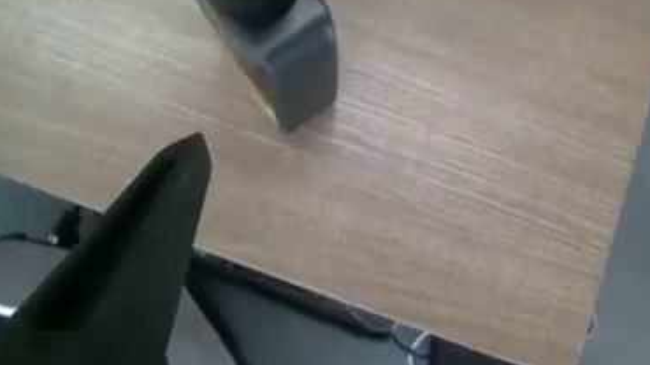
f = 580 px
the surface at (288,299) distance from viewpoint:
104 cm.
camera range to the surface at (151,41):
32 cm.
3D dist the surface at (266,14) to the surface at (18,41):
19 cm.
greater camera distance (the surface at (266,14), the surface at (257,216)):
The surface at (257,216).
the surface at (524,35) depth (from camera):
32 cm.
the surface at (533,320) distance from viewpoint:
30 cm.
